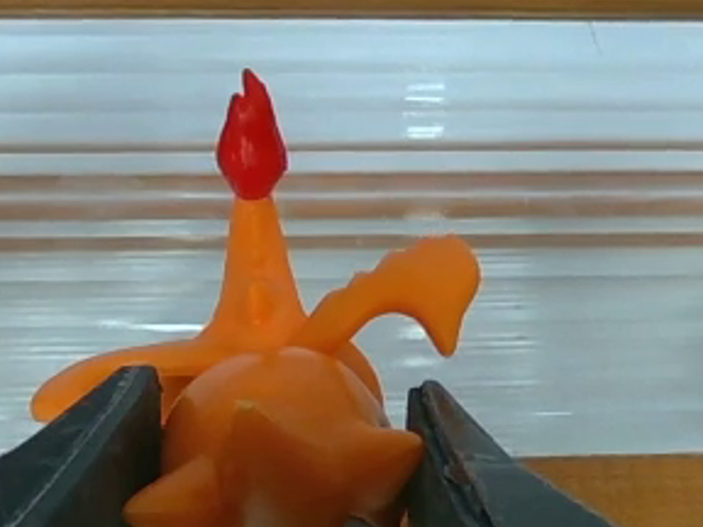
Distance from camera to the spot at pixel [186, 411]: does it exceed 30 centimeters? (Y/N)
N

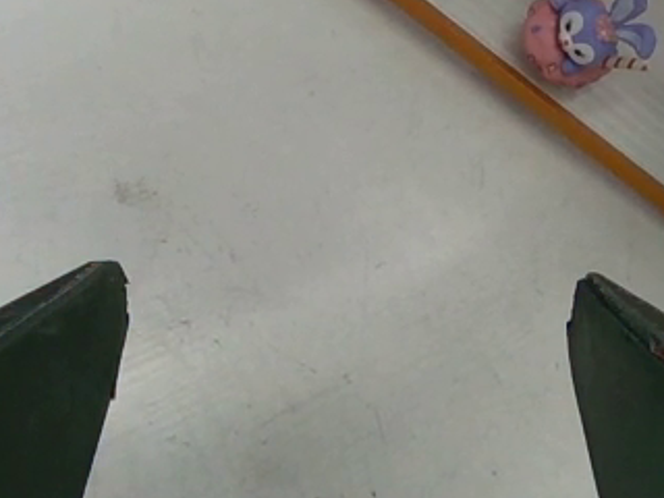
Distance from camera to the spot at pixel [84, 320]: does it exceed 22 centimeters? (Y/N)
N

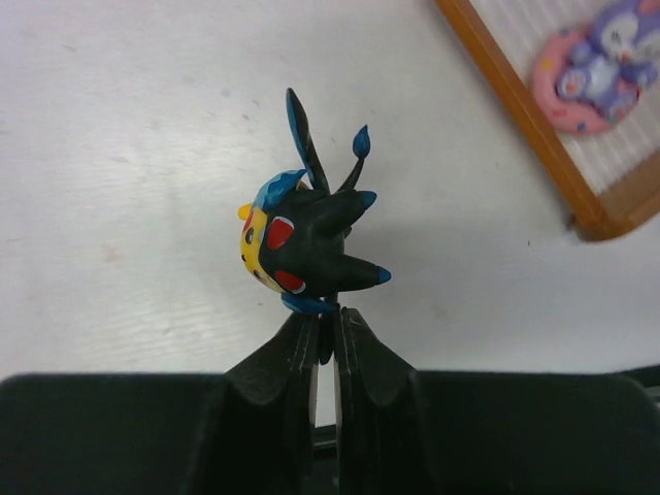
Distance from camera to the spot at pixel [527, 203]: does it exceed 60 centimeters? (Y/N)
N

